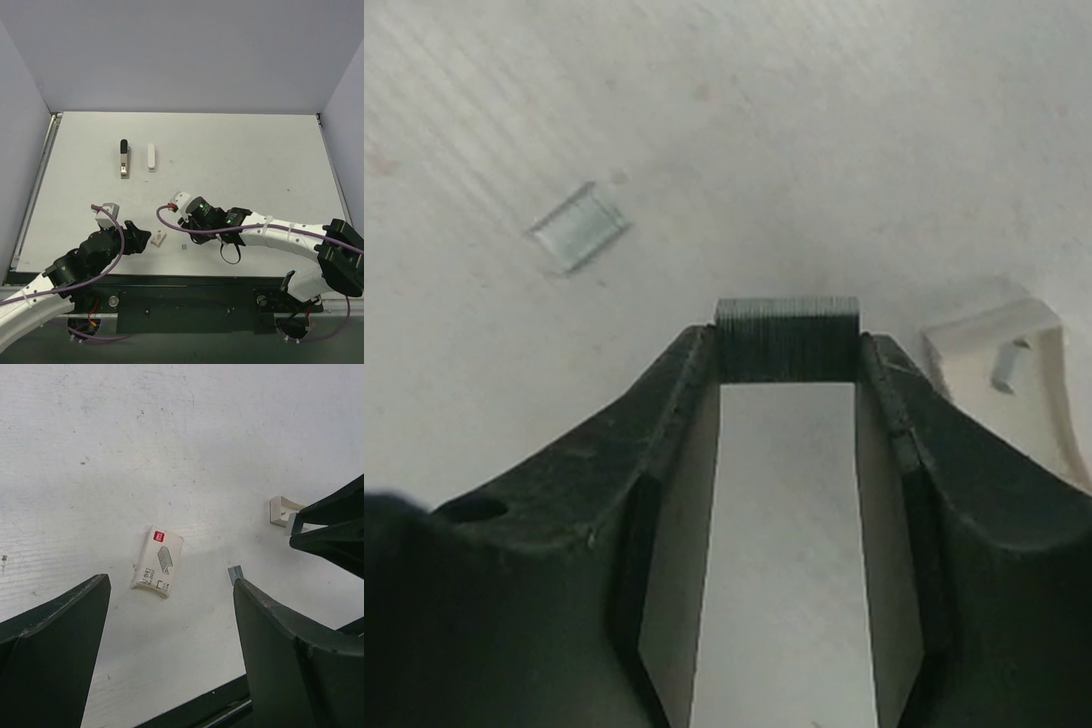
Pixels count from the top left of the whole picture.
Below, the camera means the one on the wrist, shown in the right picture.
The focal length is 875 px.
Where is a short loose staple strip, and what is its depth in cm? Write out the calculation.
Position in the image: (577, 224)
Edge pixels: (548, 254), (613, 201)
Size in pixels = sqrt((613 - 548)^2 + (254 - 201)^2) = 84 px
Physical size: about 1.9 cm
Depth = focal length * physical size / size in pixels = 875 * 1.9 / 84 = 19.8 cm
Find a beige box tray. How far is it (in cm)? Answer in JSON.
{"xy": [1008, 376], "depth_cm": 21.6}
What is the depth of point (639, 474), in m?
0.083
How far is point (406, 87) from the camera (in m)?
0.187
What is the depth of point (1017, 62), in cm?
19.9
